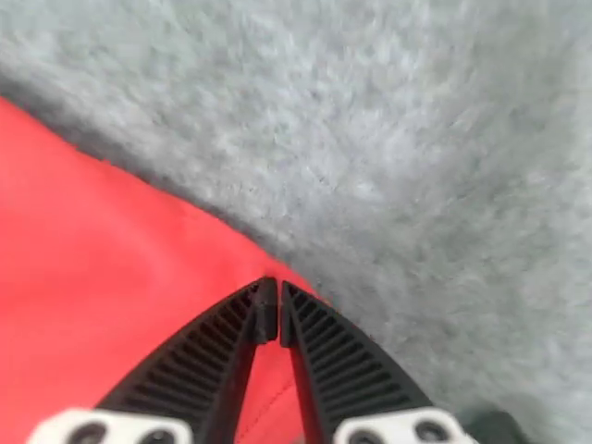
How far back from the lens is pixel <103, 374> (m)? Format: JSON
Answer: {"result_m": 0.13}
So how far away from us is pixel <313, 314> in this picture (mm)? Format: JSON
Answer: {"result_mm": 112}
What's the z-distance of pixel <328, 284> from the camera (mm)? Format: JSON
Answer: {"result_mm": 143}
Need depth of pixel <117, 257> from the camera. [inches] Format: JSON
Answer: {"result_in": 5}
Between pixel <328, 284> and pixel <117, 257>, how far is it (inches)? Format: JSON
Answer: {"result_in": 3}
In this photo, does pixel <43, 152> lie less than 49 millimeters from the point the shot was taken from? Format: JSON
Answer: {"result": false}
